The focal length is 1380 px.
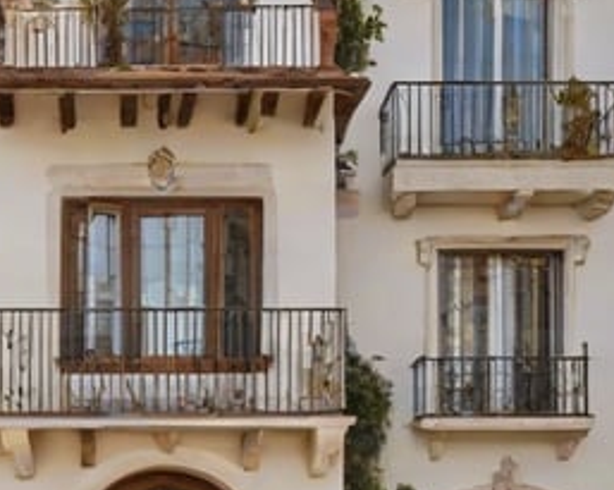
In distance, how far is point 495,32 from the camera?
16121 mm

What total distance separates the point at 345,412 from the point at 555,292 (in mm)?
3268

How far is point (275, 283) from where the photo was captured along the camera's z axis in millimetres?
14161

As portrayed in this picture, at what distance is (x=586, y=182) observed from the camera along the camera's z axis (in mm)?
15068

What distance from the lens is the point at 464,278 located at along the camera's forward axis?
1577 cm

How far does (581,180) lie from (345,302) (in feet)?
9.16

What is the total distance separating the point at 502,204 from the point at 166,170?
3.79 m

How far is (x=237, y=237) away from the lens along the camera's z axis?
47.4ft

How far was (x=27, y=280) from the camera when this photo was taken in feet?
45.7

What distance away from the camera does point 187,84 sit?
44.6 feet

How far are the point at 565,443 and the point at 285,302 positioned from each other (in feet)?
11.8

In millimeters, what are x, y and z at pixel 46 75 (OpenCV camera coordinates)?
(-2541, -1658, 13516)

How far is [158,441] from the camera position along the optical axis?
13.8 metres

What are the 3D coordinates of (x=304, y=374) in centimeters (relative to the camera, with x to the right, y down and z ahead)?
(-2, 130, 1396)

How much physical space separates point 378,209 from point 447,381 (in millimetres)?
2042

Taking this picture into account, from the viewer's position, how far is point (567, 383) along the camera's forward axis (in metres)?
15.4

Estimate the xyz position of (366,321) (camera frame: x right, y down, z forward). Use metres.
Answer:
(0.65, 0.85, 15.37)

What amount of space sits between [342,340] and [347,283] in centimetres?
151
